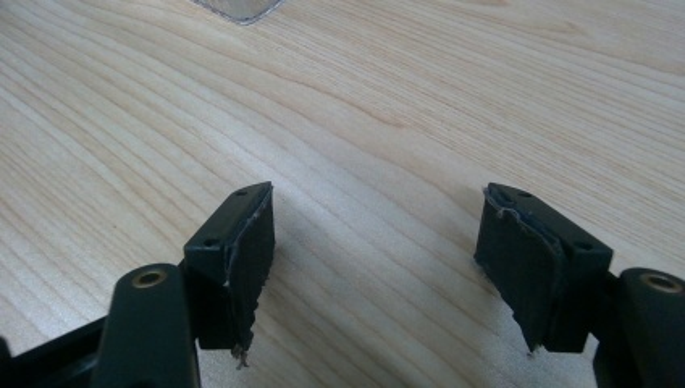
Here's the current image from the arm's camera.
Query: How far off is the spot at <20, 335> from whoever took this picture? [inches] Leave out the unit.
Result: 3.8
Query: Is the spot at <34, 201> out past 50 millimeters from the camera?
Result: yep
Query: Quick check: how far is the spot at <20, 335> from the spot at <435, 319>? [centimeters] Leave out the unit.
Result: 11.4
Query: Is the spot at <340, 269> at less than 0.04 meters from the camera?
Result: nope
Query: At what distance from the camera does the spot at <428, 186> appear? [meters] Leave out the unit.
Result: 0.118
